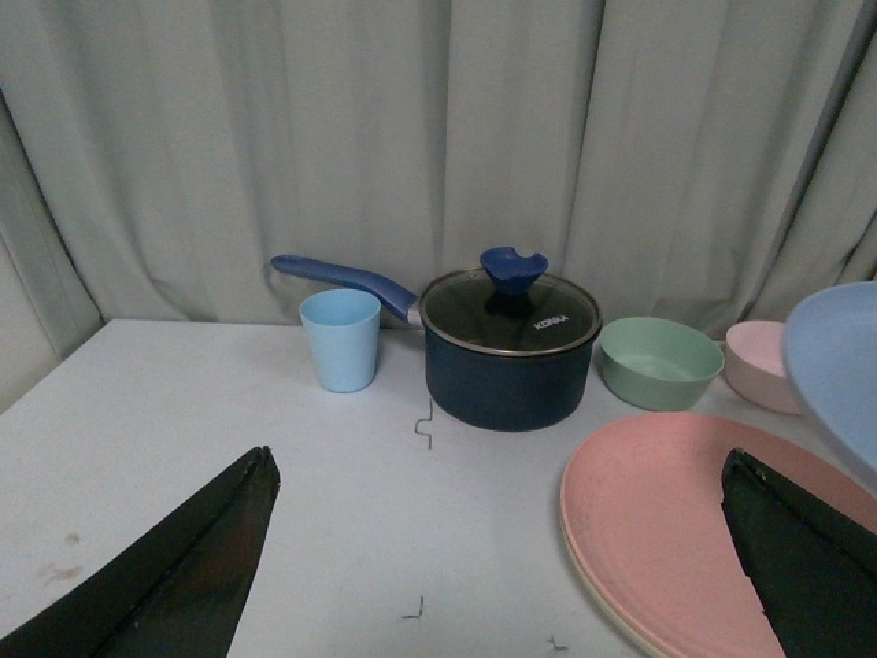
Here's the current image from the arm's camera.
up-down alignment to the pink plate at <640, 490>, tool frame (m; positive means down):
0.246
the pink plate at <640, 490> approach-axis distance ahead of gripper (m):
0.230
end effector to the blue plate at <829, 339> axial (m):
0.228
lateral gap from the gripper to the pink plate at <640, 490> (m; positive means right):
0.149
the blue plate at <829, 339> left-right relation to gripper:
right
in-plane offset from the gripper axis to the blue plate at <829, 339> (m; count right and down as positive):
0.247, 0.109
